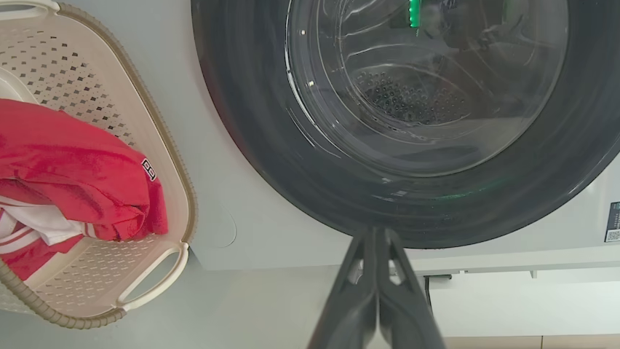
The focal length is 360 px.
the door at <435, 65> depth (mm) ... 408
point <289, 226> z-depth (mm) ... 535
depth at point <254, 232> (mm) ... 562
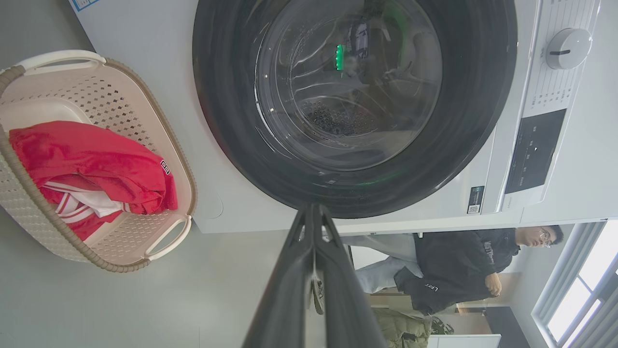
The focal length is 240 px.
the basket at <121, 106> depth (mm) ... 383
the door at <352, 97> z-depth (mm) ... 425
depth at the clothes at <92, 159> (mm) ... 315
